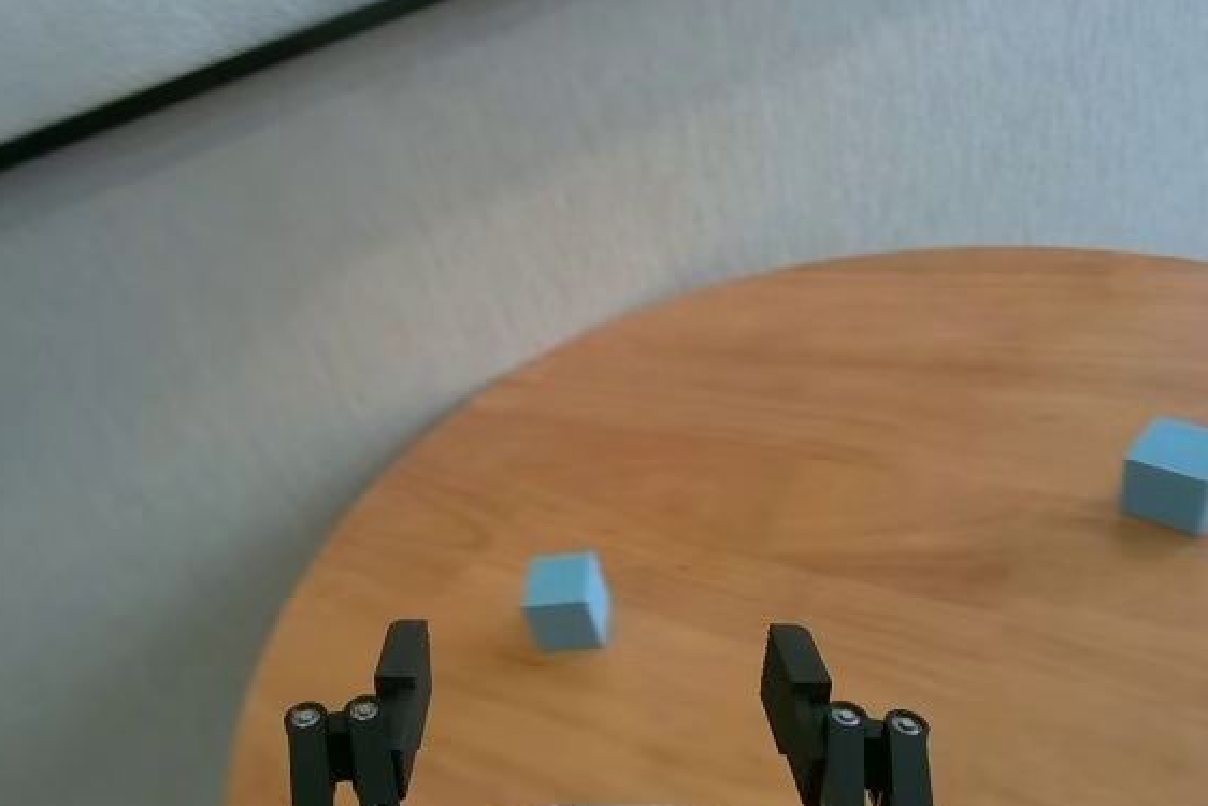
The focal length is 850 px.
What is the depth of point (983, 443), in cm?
40.7
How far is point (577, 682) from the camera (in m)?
0.36
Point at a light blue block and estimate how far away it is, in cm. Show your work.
Position in the image: (566, 602)
Edges: (566, 555), (566, 650)
Span in the image = 650 - 555 = 95 px
Physical span: about 4.2 cm
Distance = focal length * physical span / span in the image = 850 * 4.2 / 95 = 37.6 cm
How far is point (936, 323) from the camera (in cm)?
49.8
